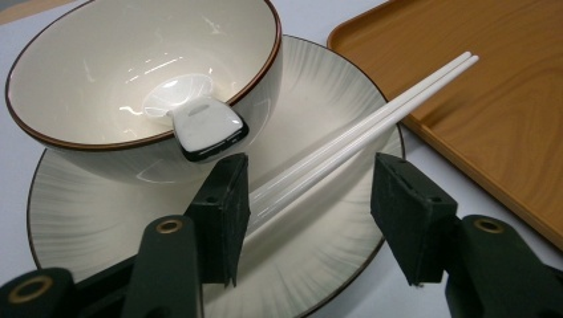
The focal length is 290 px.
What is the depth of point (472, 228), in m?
0.064
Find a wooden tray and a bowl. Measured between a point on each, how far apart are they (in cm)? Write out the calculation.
Wooden tray: at (489, 122), depth ~ 17.2 cm
Bowl: at (125, 48), depth ~ 15.3 cm
Offset in the image plane ~ 21.1 cm
Depth offset = 17.2 - 15.3 = 1.9 cm
Total distance = sqrt(offset in the image plane**2 + depth offset**2) = sqrt(21.1**2 + 1.9**2) = 21.2 cm
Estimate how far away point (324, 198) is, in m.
0.148
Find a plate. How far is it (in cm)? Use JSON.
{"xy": [310, 251], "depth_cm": 13.2}
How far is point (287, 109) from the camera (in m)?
0.183
